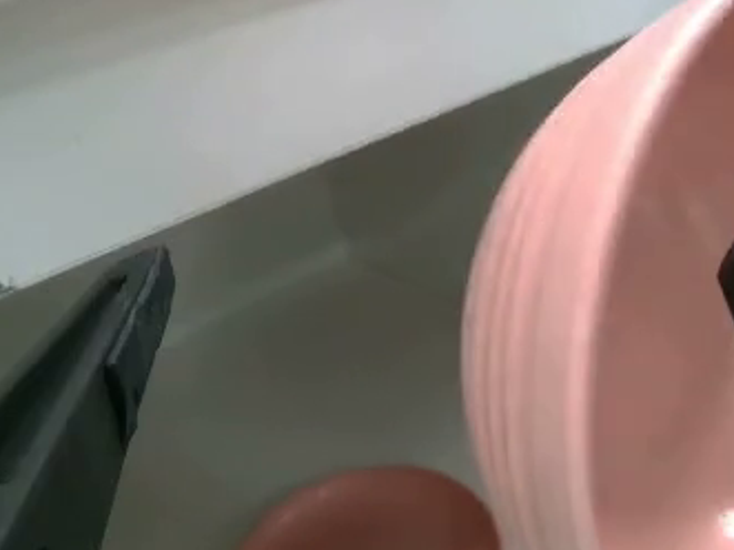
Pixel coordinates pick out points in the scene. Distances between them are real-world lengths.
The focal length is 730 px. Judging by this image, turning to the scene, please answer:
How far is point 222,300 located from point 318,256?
0.12 metres

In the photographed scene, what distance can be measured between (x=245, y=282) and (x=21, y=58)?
1.907 feet

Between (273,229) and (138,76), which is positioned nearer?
(138,76)

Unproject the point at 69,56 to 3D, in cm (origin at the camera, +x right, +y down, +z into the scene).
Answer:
(-6.3, -4.7, 16.1)

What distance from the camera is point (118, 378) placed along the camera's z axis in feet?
0.33

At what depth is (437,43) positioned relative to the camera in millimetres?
218

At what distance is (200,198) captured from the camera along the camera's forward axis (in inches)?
7.66

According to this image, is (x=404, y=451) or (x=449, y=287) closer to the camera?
(x=404, y=451)

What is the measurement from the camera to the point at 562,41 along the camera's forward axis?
0.815 feet

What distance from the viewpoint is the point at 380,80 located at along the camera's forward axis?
0.696ft

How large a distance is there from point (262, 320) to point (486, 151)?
28.0cm

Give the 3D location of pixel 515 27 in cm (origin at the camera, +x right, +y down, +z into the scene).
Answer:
(4.8, -7.9, 23.4)

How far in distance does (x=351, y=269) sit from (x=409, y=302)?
101 millimetres

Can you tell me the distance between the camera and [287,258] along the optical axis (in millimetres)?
749

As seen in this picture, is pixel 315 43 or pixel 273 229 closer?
pixel 315 43

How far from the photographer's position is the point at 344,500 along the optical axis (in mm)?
467

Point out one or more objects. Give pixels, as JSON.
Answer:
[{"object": "pink bowl", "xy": [648, 347]}]

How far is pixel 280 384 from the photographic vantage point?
2.035 feet
